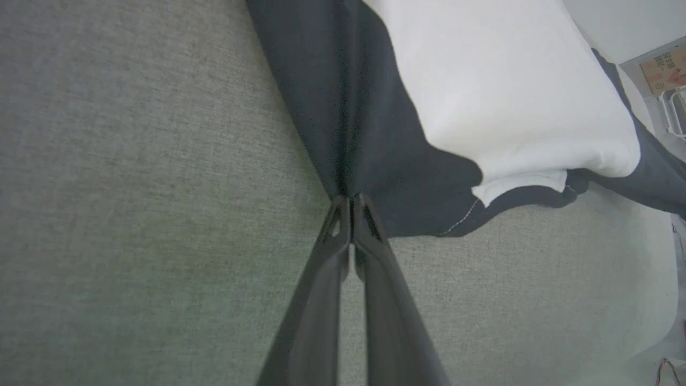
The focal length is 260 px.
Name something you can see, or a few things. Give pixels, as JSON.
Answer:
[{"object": "garment", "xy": [370, 134]}]

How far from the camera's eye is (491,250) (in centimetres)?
21.0

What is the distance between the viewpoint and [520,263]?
218 millimetres
